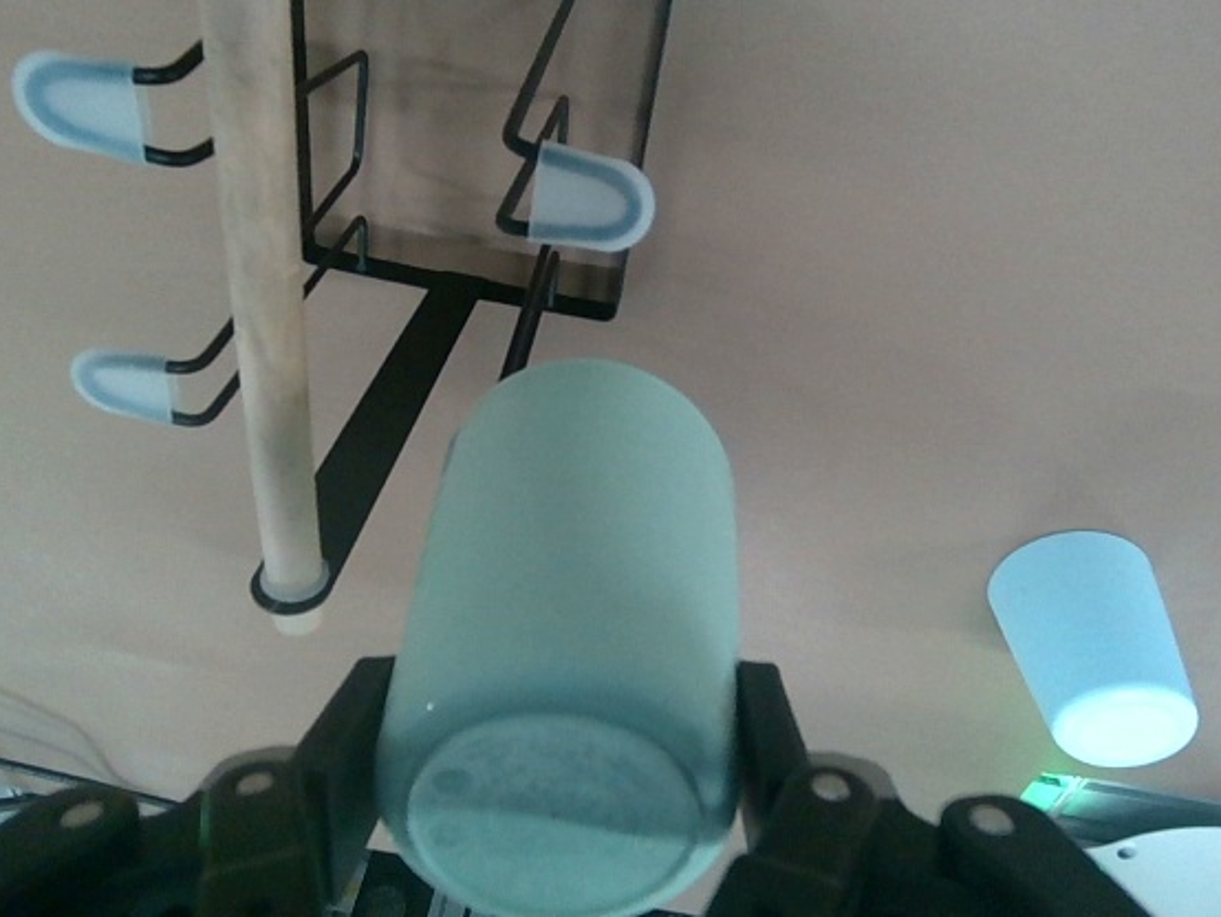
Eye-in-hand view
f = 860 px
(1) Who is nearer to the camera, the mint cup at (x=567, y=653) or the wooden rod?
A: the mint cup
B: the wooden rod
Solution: A: the mint cup
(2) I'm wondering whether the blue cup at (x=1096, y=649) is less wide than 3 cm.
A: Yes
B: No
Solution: B: No
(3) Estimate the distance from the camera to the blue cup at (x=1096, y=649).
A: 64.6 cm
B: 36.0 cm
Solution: B: 36.0 cm
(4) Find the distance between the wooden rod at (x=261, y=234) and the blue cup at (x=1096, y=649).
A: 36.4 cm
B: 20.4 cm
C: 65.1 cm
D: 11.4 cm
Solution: A: 36.4 cm
